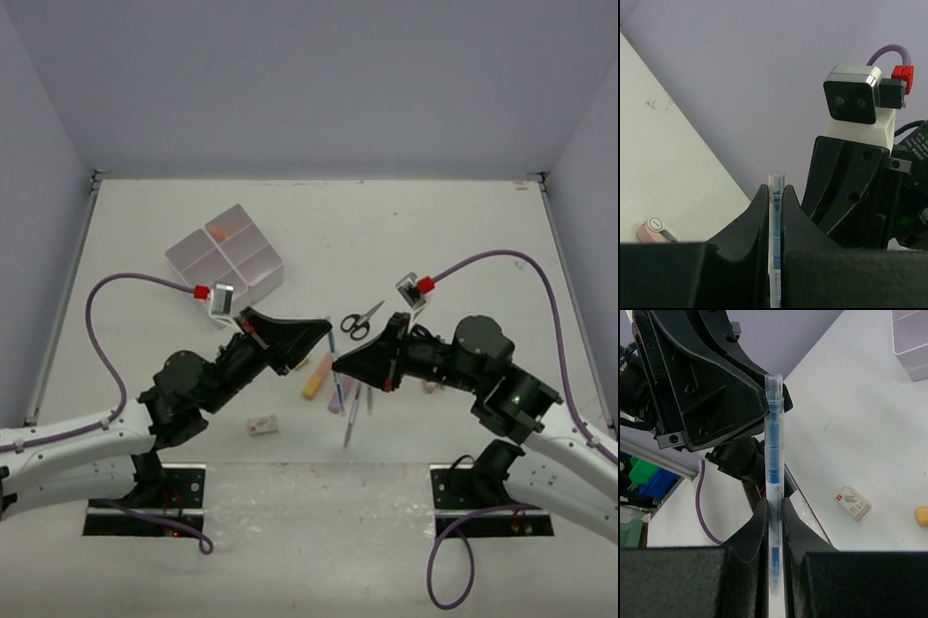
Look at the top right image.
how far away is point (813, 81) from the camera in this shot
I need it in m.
0.716 meters
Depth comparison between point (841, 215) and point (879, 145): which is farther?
Point (879, 145)
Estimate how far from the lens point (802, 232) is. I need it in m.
0.087 meters
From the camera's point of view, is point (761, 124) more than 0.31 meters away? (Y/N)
Y
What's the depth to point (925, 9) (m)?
0.624 meters
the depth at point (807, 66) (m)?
0.715 meters
